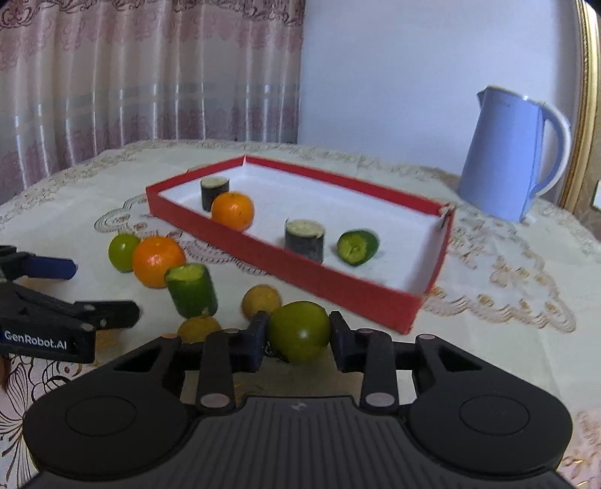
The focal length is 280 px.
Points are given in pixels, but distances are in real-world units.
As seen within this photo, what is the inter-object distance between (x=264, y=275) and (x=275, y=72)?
124.0 cm

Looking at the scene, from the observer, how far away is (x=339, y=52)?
1011mm

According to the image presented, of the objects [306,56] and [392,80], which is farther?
[306,56]

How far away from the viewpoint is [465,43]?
0.680 meters

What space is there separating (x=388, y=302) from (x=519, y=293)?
6.95 inches

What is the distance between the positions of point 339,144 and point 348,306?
1.151 meters

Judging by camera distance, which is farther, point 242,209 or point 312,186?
point 312,186

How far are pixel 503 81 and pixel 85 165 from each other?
130.7 centimetres

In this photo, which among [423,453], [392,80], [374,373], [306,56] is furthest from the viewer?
[306,56]

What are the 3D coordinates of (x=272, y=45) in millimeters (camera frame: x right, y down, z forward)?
(-116, -930, 1029)

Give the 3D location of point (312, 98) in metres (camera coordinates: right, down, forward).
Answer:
(0.067, -0.725, 1.200)

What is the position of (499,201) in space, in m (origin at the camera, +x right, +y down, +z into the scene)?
(0.344, -0.087, 0.390)

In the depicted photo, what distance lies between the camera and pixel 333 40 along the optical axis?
997mm

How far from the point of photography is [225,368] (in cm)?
7.1

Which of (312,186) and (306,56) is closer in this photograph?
(312,186)

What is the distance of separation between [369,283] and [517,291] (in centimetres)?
19.0

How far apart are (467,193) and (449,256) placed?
0.240 m

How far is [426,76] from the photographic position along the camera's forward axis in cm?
84.8

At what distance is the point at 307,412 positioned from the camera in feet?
0.176

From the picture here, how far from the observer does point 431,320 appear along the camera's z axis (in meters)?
0.196

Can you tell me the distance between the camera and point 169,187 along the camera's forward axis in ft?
1.067

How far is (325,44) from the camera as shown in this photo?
1.029 metres

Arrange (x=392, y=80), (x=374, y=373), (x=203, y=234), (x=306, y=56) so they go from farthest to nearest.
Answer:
(x=306, y=56) → (x=392, y=80) → (x=203, y=234) → (x=374, y=373)
